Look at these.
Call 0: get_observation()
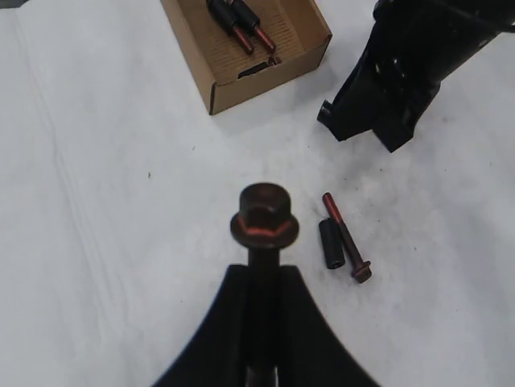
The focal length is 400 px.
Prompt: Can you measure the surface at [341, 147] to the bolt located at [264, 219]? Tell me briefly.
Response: Estimated: 327 mm.

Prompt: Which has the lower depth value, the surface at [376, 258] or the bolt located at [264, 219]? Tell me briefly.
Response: Should be the bolt located at [264, 219].

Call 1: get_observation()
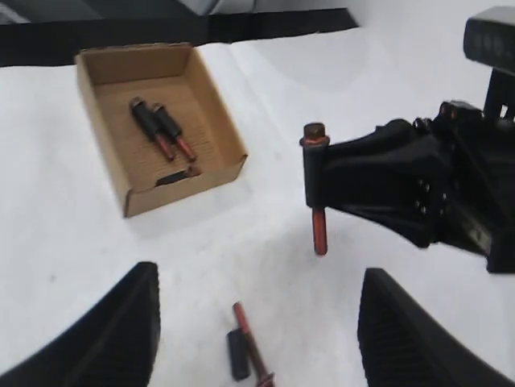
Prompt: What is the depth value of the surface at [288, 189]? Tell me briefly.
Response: Estimated at 490 mm.

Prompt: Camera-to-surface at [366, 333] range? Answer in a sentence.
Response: Its depth is about 118 mm.

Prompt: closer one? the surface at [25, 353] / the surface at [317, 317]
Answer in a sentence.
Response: The surface at [25, 353] is the nearer one.

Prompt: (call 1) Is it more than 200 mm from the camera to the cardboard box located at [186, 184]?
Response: yep

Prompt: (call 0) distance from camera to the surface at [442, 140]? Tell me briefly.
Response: Roughly 430 mm from the viewpoint.

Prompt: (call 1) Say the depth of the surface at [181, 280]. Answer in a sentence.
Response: It's 387 mm away.

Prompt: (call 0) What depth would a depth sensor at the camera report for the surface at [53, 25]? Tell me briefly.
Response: 415 mm or so.

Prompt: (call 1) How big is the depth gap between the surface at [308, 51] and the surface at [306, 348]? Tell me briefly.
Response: Approximately 233 mm.

